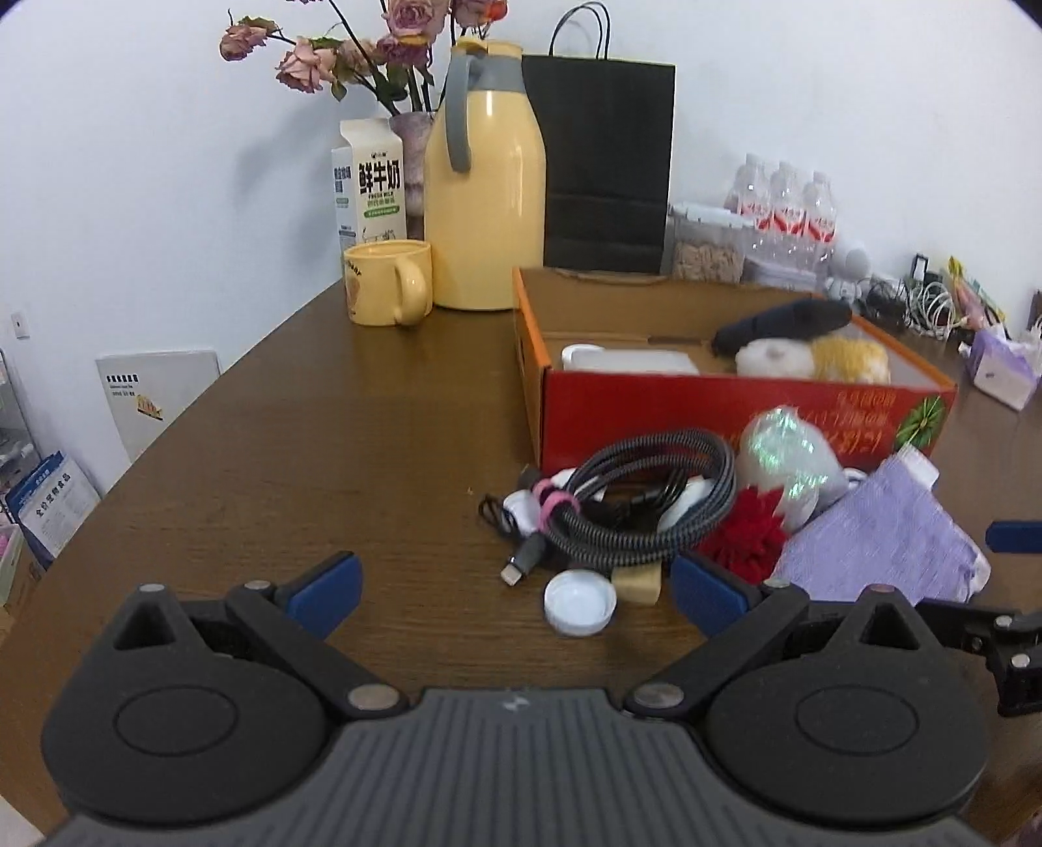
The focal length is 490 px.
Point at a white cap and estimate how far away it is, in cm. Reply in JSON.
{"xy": [580, 603], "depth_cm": 19.2}
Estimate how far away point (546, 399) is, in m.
0.24
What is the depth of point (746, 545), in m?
0.18
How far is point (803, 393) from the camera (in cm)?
24.2
